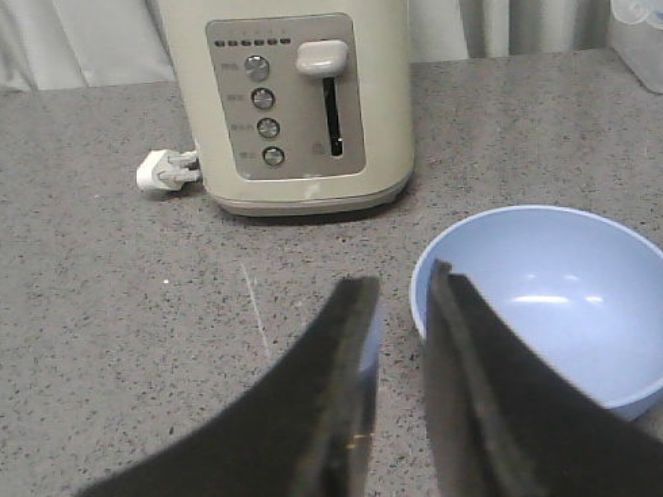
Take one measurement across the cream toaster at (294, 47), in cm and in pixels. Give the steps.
Actual size ≈ 14.1 cm
Edges: (170, 56), (406, 39)
Apparent size = √((406 − 170)² + (56 − 39)²) = 237 px
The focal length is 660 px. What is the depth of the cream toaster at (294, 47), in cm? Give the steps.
Depth = focal length × actual size ÷ apparent size = 660 × 14.1 ÷ 237 = 39.3 cm
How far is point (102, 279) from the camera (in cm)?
42.8
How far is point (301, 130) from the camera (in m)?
0.412
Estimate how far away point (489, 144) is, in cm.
53.7
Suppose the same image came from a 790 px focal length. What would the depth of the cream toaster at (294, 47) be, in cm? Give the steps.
Depth = focal length × actual size ÷ apparent size = 790 × 14.1 ÷ 237 = 47.0 cm
